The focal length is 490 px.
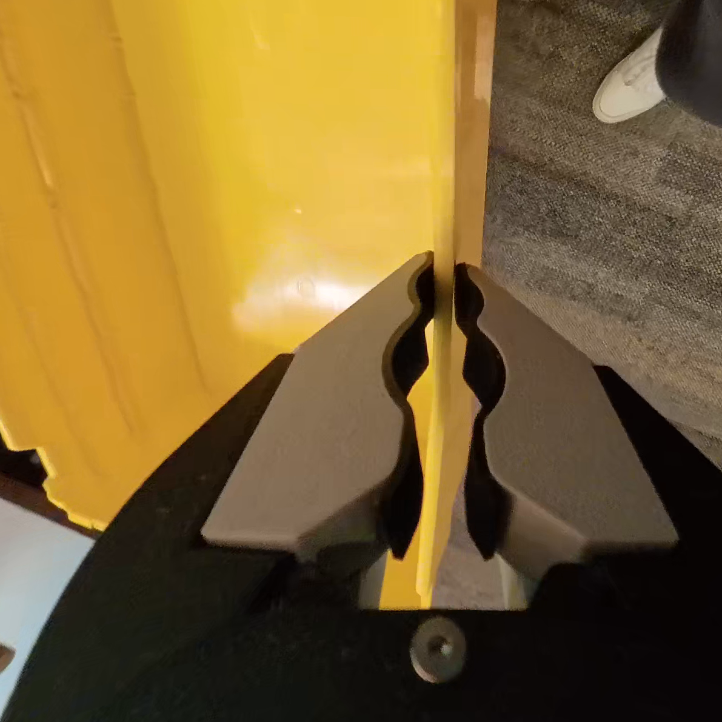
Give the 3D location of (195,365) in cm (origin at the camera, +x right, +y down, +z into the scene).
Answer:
(-9.3, 0.0, 31.4)

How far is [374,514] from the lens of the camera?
0.07m

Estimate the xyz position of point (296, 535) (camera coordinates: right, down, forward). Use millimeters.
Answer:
(-7, 22, 69)

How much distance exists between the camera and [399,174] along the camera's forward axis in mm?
202

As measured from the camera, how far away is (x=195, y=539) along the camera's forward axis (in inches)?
2.84

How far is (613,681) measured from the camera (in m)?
0.05

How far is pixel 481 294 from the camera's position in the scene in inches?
4.40

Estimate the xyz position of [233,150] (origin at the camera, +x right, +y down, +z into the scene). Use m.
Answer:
(-0.057, -0.101, 0.236)

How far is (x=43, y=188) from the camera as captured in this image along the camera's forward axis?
9.37 inches

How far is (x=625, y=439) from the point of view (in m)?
0.07

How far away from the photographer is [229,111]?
0.23 m

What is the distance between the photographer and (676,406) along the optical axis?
43.68 inches
